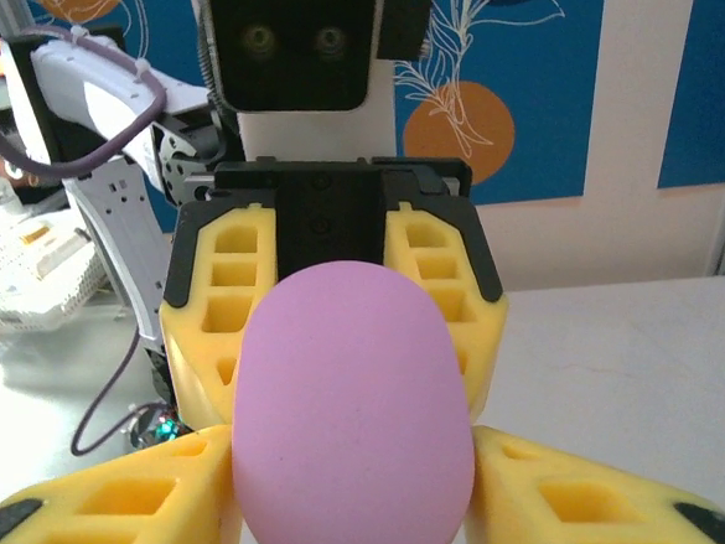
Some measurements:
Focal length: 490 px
### Which lies at the greater depth: pixel (131, 400) or pixel (316, 231)?
A) pixel (131, 400)
B) pixel (316, 231)
A

### How far into the scene is pixel (721, 353), counting from the camera?
A) 61.6 centimetres
B) 36.7 centimetres
C) 173.9 centimetres
D) 103.5 centimetres
A

### Could you figure out which of pixel (487, 440) and pixel (31, 478) is farther away?
A) pixel (487, 440)
B) pixel (31, 478)
B

### distance pixel (487, 440) and pixel (721, 353)
A) 41.2 centimetres
B) 68.8 centimetres
C) 24.6 centimetres
B

### Please report the distance between the lens and pixel (493, 392).
A) 127.9 centimetres
B) 28.3 centimetres
C) 60.2 centimetres
C

### is the camera less than 4.9 centimetres away from pixel (413, 399)
A) No
B) Yes
A

